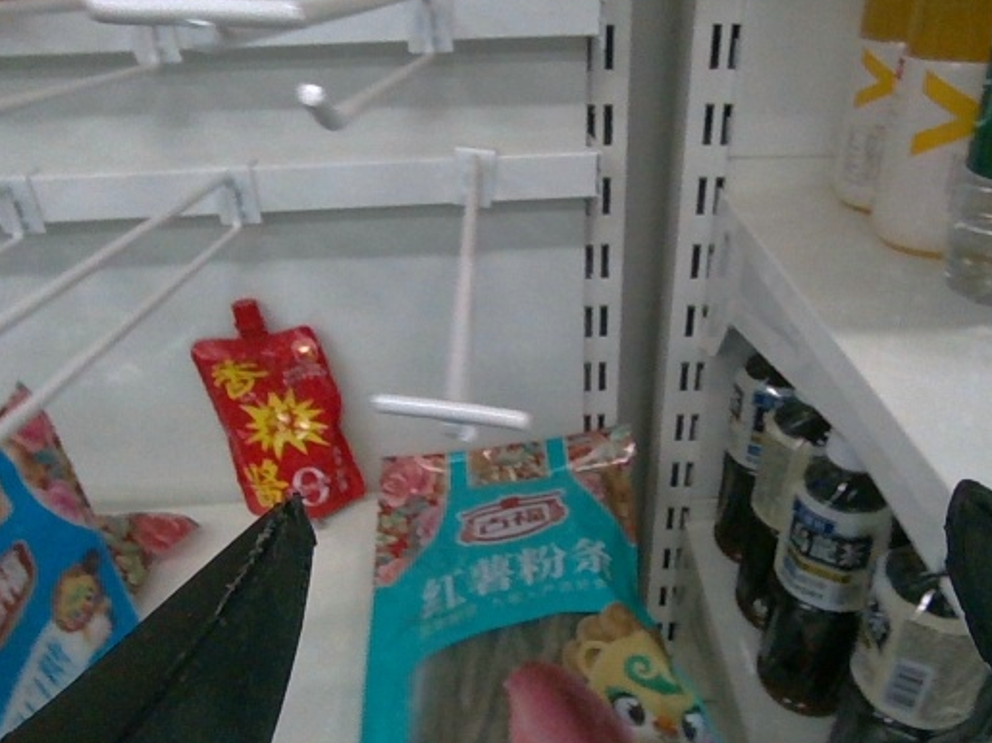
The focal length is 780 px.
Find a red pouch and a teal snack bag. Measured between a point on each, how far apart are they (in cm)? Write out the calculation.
Red pouch: pixel (270, 384), depth ≈ 55.9 cm
Teal snack bag: pixel (526, 686), depth ≈ 41.0 cm
Offset in the image plane ≈ 24.6 cm
Depth offset = 55.9 − 41.0 = 14.9 cm
Straight-line distance = √(offset in the image plane² + depth offset²) = √(24.6² + 14.9²) = 28.8 cm
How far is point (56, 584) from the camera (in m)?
0.35
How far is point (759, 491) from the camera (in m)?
0.53
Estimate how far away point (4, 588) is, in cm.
32.0
